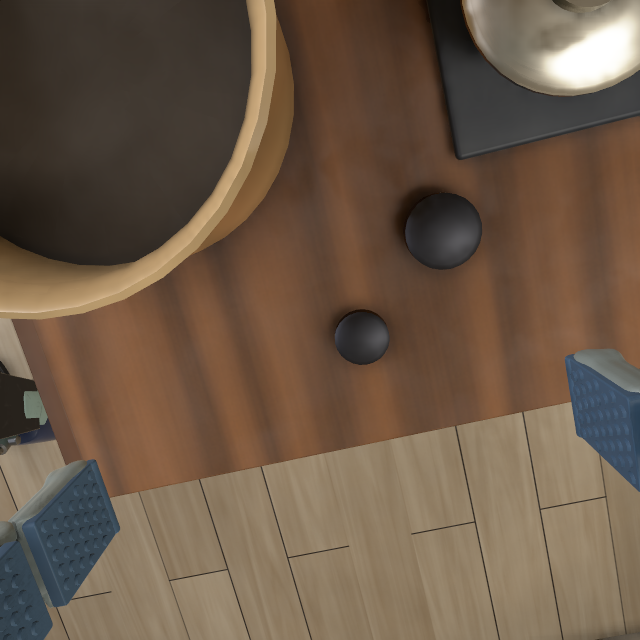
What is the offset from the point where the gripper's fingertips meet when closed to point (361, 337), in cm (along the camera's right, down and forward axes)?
(2.1, -2.7, 16.2)

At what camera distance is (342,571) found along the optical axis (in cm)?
126.8

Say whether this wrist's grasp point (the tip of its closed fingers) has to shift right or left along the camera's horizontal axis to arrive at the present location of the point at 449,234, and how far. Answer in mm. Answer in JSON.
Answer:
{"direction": "right", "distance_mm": 67}

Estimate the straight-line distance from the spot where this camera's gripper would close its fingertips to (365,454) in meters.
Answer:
1.069

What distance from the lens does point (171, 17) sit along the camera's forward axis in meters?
0.245

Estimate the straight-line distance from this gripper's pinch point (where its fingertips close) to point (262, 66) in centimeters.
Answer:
12.2

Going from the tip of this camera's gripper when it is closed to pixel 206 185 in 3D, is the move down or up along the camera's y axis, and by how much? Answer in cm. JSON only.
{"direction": "up", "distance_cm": 9.9}

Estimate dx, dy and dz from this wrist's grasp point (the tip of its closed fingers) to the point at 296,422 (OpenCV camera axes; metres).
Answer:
(-0.018, 0.027, 0.186)

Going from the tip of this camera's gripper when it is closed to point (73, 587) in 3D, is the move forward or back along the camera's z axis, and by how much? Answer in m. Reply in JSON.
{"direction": "back", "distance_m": 0.020}

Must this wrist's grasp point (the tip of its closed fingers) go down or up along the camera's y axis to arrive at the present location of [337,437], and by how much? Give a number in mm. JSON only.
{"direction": "down", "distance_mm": 36}

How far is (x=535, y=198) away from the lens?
31.6 centimetres

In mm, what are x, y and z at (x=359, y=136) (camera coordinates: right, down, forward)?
(22, -101, 312)

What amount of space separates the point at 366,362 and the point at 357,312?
3.0 cm

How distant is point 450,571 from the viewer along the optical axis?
1.258 m

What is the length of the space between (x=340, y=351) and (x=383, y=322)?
30 millimetres

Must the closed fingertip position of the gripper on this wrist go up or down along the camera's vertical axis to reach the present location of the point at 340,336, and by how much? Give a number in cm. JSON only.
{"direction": "up", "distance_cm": 2.7}

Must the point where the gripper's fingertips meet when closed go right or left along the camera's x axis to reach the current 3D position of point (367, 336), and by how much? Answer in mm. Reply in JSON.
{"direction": "right", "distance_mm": 24}

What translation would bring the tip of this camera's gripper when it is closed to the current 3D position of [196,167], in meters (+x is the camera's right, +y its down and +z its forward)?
(-0.060, -0.107, 0.093)

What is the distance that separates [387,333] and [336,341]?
0.098 ft

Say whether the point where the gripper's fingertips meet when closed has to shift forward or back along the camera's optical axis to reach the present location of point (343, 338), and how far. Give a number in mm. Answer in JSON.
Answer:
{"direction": "forward", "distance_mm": 163}
